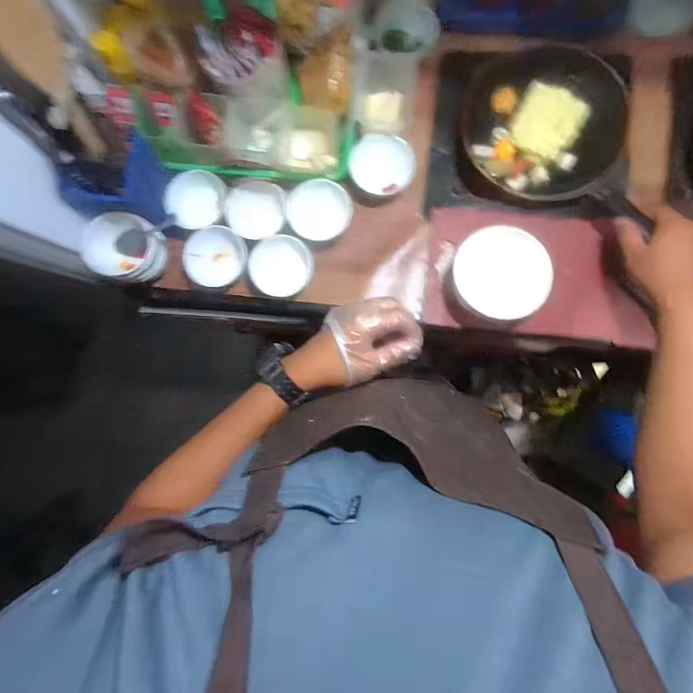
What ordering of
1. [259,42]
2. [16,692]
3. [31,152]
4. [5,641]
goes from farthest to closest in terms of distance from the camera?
[259,42] → [31,152] → [5,641] → [16,692]

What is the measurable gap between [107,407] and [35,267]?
22.0 cm

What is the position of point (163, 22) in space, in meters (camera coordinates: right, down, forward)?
(-0.243, -0.428, 0.471)

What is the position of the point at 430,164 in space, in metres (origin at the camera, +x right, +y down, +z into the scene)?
(0.136, -0.297, 0.596)

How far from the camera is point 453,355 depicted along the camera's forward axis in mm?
1287

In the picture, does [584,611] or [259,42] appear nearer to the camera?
[584,611]

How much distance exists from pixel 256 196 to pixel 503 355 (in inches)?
38.80

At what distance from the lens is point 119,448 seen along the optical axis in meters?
0.57

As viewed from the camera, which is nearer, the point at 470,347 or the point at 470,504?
the point at 470,504

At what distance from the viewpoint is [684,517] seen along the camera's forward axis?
379 millimetres

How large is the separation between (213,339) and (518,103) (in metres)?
0.68

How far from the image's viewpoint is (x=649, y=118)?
57.9cm

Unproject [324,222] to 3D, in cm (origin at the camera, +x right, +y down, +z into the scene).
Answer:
(-3.4, -18.9, 55.9)

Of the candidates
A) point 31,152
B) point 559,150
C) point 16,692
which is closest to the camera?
point 16,692

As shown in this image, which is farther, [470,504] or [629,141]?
[629,141]

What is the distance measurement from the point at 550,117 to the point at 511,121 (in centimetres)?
5.3

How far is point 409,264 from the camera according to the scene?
59.4 cm

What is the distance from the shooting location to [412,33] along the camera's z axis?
585 millimetres

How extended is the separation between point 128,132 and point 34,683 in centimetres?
55.4

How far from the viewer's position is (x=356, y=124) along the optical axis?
55.1 cm

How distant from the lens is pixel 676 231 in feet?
1.45

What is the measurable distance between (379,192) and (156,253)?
353 mm

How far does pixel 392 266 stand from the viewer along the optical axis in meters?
0.60
